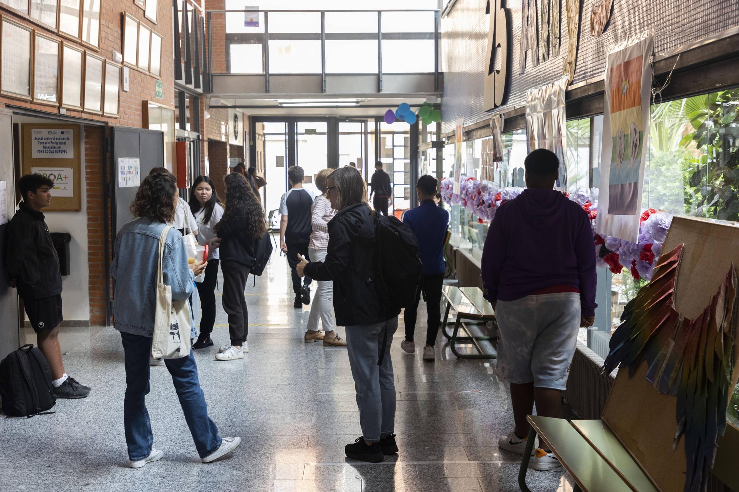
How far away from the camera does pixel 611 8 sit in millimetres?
4215

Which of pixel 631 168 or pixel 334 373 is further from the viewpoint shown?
pixel 334 373

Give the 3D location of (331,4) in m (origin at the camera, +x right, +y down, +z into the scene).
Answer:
(-0.73, -4.66, 13.55)

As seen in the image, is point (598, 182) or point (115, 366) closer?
point (598, 182)

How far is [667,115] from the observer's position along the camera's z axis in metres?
3.46

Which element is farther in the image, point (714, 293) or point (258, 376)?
point (258, 376)

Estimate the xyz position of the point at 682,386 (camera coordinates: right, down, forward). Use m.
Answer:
(1.00, 0.45, 2.25)

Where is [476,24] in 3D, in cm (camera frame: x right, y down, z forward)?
(138, -286, 905)

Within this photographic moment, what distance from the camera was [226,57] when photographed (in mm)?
13008

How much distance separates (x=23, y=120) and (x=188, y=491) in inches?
185

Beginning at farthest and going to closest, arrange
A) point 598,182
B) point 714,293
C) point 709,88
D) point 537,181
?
point 598,182 > point 537,181 > point 709,88 > point 714,293

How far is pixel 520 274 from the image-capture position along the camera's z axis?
135 inches

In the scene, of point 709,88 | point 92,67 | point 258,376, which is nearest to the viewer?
point 709,88

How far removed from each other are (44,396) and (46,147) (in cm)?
331

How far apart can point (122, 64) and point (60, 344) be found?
3.19 meters

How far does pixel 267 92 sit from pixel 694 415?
458 inches

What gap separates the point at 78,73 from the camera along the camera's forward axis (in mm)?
6410

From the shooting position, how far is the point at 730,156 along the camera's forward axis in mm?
2938

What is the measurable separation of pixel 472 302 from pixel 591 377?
6.69 ft

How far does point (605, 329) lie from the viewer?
452cm

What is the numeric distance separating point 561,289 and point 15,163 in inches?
226

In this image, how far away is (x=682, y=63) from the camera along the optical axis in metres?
3.12

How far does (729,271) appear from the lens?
215 cm
